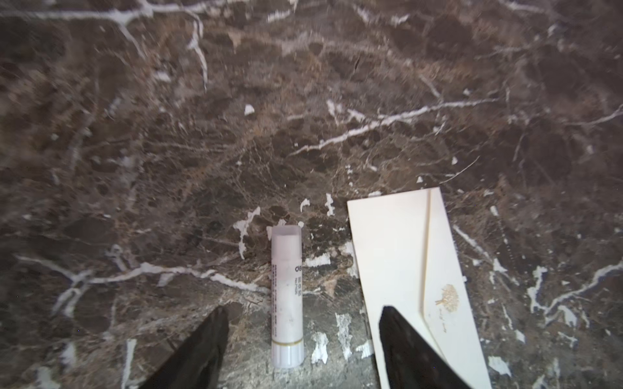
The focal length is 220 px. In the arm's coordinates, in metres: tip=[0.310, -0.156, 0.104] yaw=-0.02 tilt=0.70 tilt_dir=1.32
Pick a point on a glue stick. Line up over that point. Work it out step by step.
Glue stick: at (287, 297)
Where the gripper would land: (282, 286)
Error right in the picture ~ 0.004 m
Error up in the picture ~ -0.007 m
Picture right, in the arm's axes = (cos(yaw), sin(yaw)) = (cos(-0.02), sin(-0.02)) = (1.000, -0.020)
Picture up, in the arm's axes = (-sin(yaw), cos(yaw)) = (0.020, 1.000)
Move = error right * picture right + error up * picture up = 0.004 * (1.000, -0.020) + (-0.007) * (0.020, 1.000) = (0.004, -0.007) m
Target = tip + move = (0.310, -0.156) + (0.004, -0.007) = (0.314, -0.163) m
Distance to move = sqrt(0.004**2 + (-0.007)**2) = 0.008 m
Lined up already (within 0.02 m)? 0.008 < 0.02, so yes
